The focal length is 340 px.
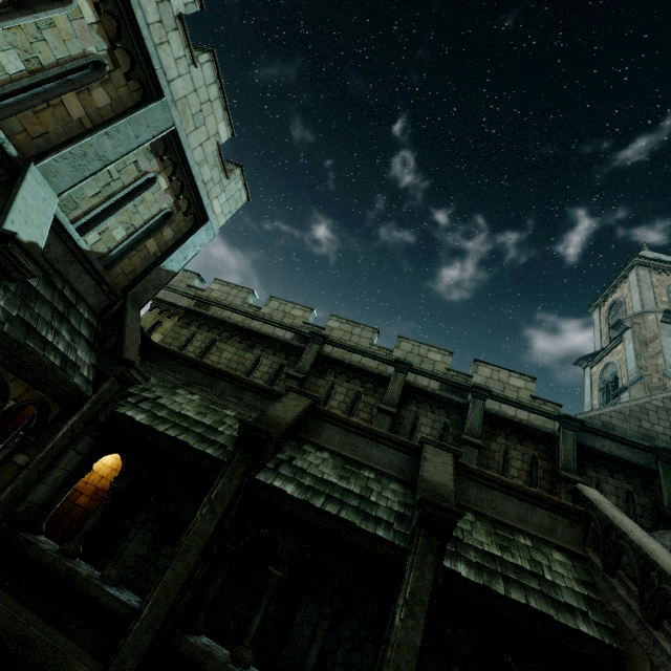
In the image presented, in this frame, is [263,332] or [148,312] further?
[148,312]

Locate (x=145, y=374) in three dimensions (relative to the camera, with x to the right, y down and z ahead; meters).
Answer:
(-4.19, 0.87, 7.39)

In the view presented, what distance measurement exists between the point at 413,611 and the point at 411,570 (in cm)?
49

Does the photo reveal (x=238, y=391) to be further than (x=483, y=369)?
No

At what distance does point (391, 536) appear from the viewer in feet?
19.1

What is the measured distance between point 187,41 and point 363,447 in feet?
33.8

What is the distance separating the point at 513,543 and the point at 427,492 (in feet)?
6.85

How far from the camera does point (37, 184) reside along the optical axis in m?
5.71

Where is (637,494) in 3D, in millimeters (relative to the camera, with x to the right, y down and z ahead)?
(9171, 4816, 10172)

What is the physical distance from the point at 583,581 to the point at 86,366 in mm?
10189

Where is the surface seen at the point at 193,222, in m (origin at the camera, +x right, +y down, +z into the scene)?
(-4.21, -3.34, 9.94)

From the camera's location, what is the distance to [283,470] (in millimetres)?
6777

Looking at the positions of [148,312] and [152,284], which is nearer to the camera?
[152,284]

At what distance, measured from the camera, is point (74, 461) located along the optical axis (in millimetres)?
6645

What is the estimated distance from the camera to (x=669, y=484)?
1004 centimetres

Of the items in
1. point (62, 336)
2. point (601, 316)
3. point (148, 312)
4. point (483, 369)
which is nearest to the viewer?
point (62, 336)

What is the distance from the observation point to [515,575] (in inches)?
223

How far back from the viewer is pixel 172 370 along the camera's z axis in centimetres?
939

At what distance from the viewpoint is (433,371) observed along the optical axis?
12.5 meters

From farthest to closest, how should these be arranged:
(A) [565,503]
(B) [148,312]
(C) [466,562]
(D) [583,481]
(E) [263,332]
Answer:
1. (B) [148,312]
2. (E) [263,332]
3. (D) [583,481]
4. (A) [565,503]
5. (C) [466,562]

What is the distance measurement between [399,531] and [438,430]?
597 centimetres

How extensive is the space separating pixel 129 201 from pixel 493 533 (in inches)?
417

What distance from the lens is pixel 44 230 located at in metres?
5.56
